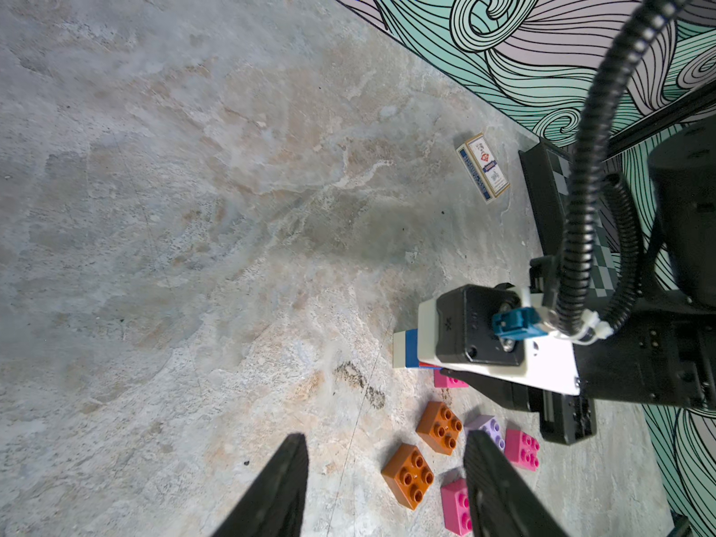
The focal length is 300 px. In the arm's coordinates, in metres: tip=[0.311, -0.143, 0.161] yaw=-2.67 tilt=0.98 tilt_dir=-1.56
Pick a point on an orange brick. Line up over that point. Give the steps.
Orange brick: pixel (407, 472)
Going straight down, the gripper lands at: (264, 419)
Error right in the picture: about 0.113 m
Error up in the picture: about -0.041 m
Picture right, in the arm's axes = (cos(yaw), sin(yaw)) = (cos(-2.67), sin(-2.67)) = (-0.891, -0.454)
Picture up, in the arm's axes = (-sin(yaw), cos(yaw)) = (0.454, -0.891)
Move = error right * picture right + error up * picture up = 0.113 * (-0.891, -0.454) + (-0.041) * (0.454, -0.891) = (-0.119, -0.015) m
Target = tip + move = (0.311, -0.143) + (-0.119, -0.015) = (0.192, -0.158) m
Length of the move = sqrt((-0.119)^2 + (-0.015)^2) = 0.120 m
Already lined up (within 0.02 m)? 0.120 >= 0.02, so no
